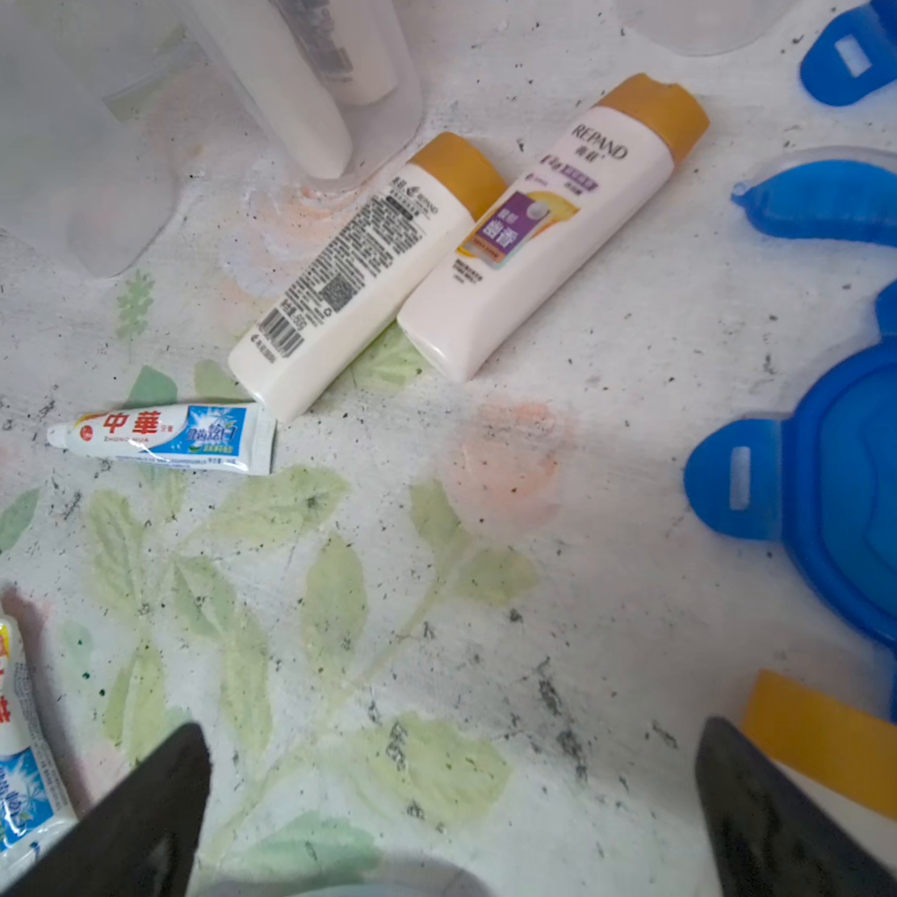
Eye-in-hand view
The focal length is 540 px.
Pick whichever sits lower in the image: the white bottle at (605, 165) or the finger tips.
The finger tips are lower in the image.

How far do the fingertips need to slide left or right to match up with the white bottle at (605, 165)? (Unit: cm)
Roughly 5.1 centimeters to the right for the white bottle at (605, 165).

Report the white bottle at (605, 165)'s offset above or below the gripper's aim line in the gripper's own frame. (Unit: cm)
Moving 8.2 centimeters up aligns it.

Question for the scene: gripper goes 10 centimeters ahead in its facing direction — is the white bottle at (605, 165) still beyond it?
Yes.

